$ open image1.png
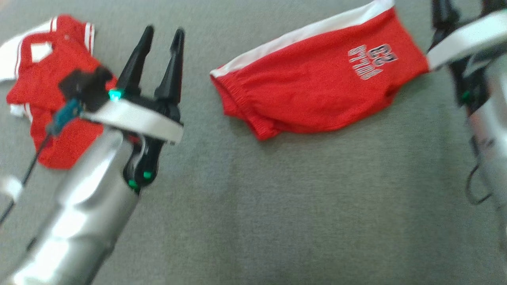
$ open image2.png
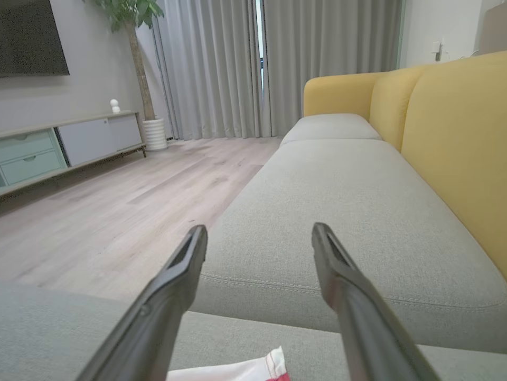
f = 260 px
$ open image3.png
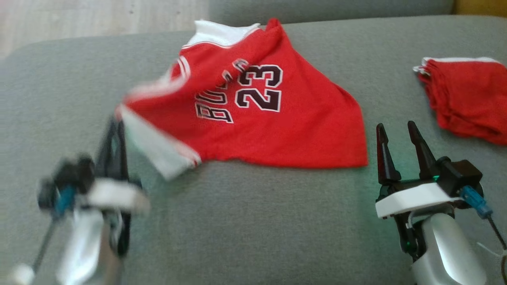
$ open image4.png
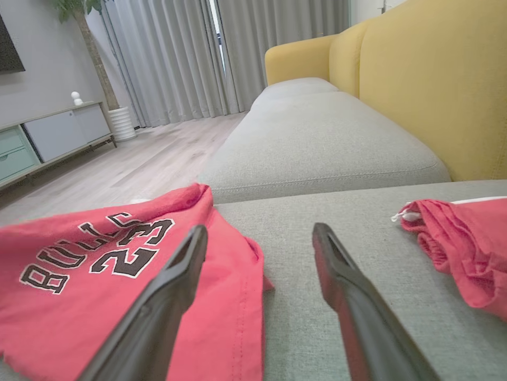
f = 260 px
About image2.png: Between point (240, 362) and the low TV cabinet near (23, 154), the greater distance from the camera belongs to the low TV cabinet near (23, 154).
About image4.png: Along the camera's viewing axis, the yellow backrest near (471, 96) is 46.7 centimetres out.
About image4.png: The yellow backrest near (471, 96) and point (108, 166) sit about 238.1 centimetres from each other.
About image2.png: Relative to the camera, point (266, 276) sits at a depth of 42.4 centimetres.
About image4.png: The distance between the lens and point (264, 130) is 81.0 centimetres.
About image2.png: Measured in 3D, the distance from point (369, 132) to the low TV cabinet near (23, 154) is 222.1 centimetres.
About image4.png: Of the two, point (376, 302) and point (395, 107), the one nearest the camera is point (376, 302).
